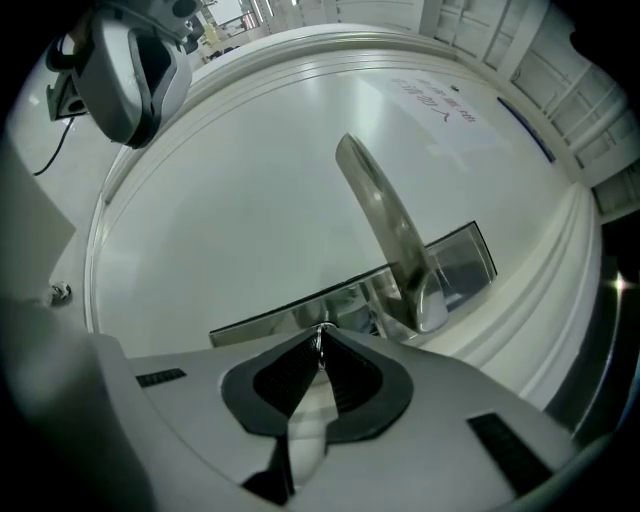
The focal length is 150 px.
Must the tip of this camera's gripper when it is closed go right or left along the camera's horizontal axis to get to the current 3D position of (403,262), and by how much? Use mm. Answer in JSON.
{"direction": "right", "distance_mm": 51}

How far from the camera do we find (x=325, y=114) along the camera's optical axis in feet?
0.622

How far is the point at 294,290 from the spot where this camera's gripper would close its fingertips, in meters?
0.045

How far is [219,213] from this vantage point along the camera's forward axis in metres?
0.174

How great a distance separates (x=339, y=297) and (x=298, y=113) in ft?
0.942

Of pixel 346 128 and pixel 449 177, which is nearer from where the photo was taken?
pixel 449 177

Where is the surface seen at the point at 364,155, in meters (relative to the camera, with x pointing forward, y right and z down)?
(0.082, 0.026, -0.061)

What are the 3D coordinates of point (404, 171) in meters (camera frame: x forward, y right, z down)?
(0.155, 0.099, -0.098)

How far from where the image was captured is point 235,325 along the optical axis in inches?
5.56

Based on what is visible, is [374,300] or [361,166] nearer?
[361,166]

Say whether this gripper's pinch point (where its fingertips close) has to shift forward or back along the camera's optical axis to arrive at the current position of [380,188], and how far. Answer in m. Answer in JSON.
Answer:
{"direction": "back", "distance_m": 0.028}

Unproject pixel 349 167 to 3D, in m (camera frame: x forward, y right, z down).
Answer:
(0.090, 0.018, -0.056)

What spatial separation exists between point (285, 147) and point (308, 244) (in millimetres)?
147

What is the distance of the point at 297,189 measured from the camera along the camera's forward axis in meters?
0.165

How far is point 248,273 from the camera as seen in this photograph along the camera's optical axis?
0.152 meters

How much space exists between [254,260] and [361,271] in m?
0.111

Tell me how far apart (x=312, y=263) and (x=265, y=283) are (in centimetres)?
5.3

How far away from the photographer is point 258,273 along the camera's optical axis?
0.151 metres

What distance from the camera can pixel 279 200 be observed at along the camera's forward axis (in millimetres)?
165

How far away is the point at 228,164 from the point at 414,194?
262 millimetres

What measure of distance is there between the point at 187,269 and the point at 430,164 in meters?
0.349

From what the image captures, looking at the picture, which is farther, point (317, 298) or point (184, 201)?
point (184, 201)

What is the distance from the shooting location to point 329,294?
0.133 m

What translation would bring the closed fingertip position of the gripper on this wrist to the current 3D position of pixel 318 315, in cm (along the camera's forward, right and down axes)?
(2.2, 0.4, 0.2)

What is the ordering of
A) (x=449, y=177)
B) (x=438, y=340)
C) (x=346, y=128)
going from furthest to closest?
(x=346, y=128), (x=449, y=177), (x=438, y=340)

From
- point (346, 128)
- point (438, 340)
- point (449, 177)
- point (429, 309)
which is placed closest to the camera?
point (429, 309)

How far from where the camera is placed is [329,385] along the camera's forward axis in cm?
11.4
